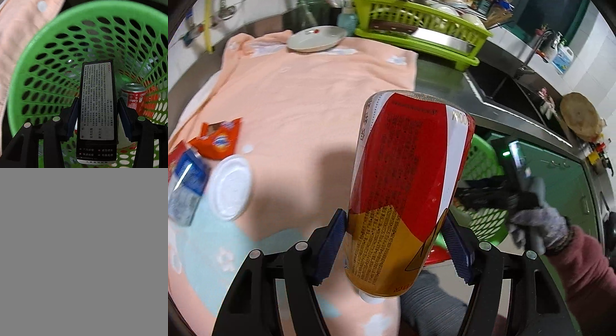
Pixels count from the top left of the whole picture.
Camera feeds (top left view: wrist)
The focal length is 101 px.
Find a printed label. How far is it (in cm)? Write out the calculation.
Location: (97, 107)
Edges: (81, 101), (112, 101)
Span in pixels = 112 - 81 = 31 px
True span ≈ 3.4 cm
Depth = focal length × true span / span in pixels = 101 × 3.4 / 31 = 11.1 cm
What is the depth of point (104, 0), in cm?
10.8
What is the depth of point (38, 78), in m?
0.14
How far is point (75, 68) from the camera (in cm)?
19.3
